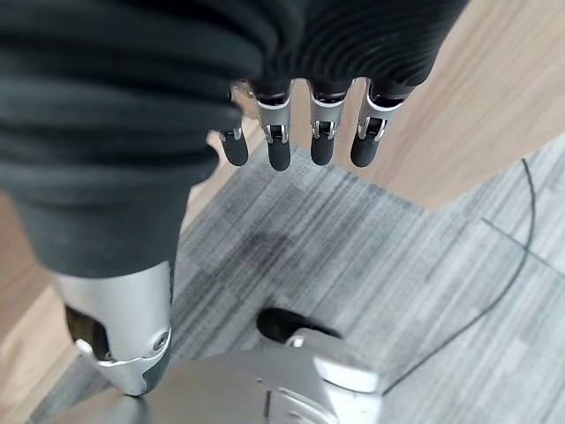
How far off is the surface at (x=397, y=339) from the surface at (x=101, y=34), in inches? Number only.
27
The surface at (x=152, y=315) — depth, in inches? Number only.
3
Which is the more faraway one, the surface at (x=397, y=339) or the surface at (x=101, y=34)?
surface at (x=397, y=339)
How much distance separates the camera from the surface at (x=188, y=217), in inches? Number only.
25
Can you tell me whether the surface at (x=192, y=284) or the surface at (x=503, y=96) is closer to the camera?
surface at (x=503, y=96)
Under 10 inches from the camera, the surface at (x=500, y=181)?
No.
